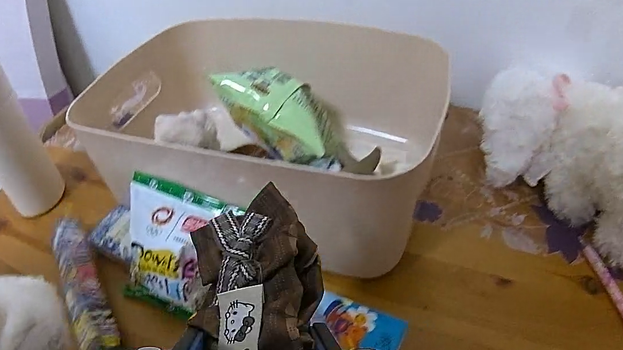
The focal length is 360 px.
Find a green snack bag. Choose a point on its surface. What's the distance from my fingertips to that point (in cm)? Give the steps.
Where the fingertips would meet: pixel (263, 320), depth ≈ 12.9 cm
Green snack bag: pixel (278, 111), depth ≈ 29.9 cm
Forward = object depth − fingertip depth = 29.9 − 12.9 = 17.0 cm
Right of the fingertips ≈ 1.4 cm
Down from the fingertips ≈ -13.4 cm
Distance = √(forward² + right² + down²) = √(17.0² + 1.4² + (-13.4)²) = 21.7 cm
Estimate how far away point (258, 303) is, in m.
0.115
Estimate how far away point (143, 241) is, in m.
0.243
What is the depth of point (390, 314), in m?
0.236
